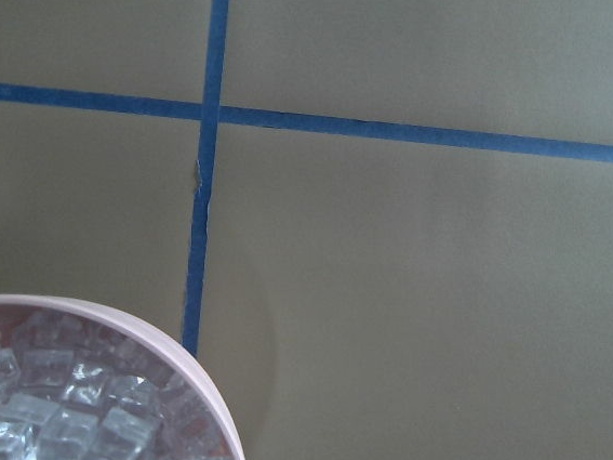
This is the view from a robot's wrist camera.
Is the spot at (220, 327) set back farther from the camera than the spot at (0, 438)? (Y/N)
Y
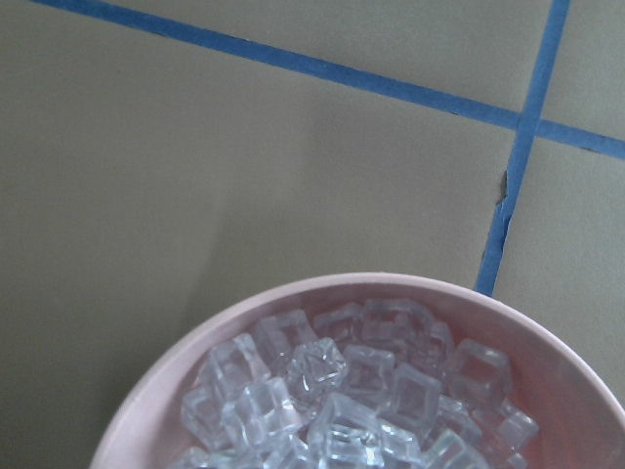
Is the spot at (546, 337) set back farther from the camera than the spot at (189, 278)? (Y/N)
N
